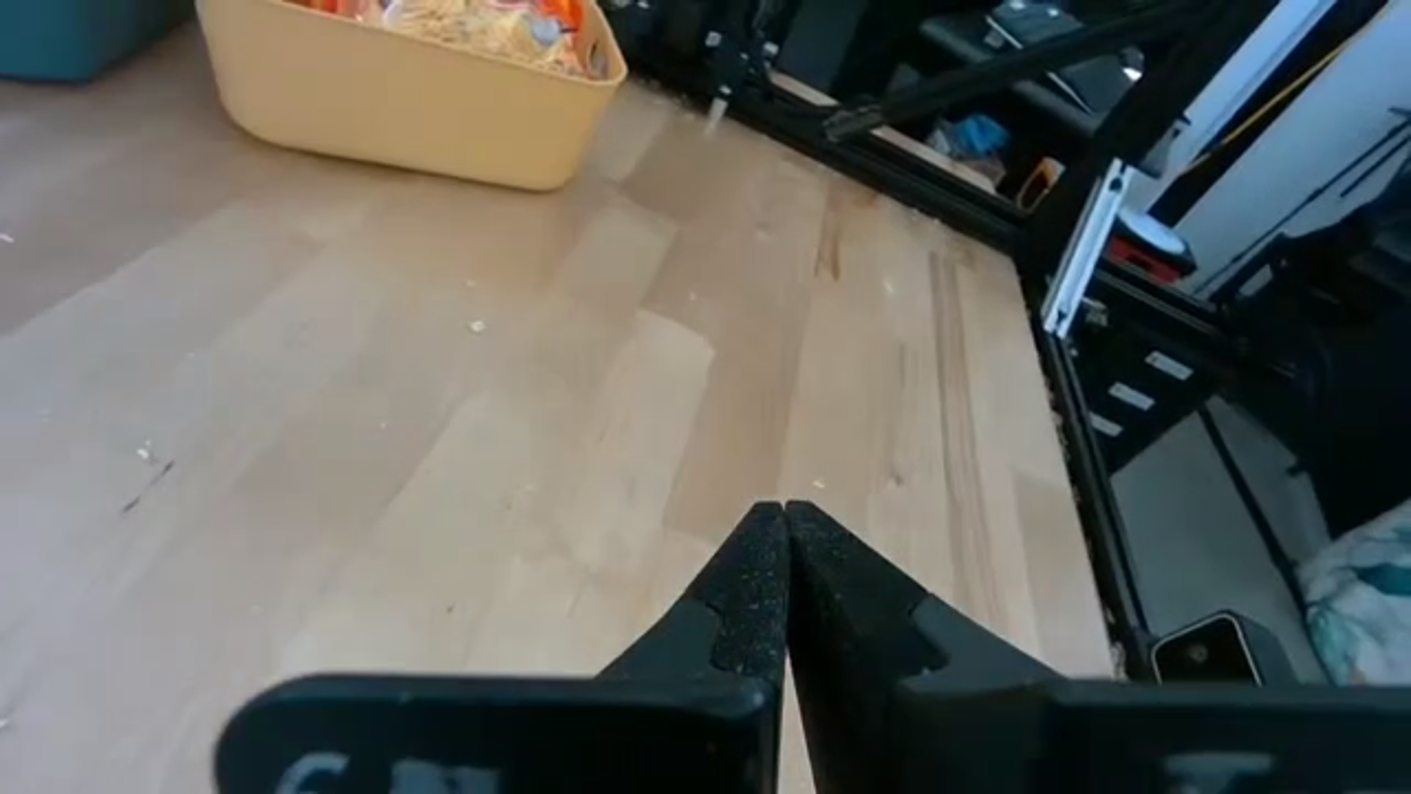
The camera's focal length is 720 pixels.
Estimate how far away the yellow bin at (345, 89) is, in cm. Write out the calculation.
Actual size ~ 19.4 cm
Edge pixels: (221, 94), (611, 94)
Size in the image = 611 - 221 = 390 px
Distance = focal length * actual size / size in the image = 720 * 19.4 / 390 = 35.8 cm
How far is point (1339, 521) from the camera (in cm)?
220.7
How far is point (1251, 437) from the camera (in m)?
2.479
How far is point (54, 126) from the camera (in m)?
0.320
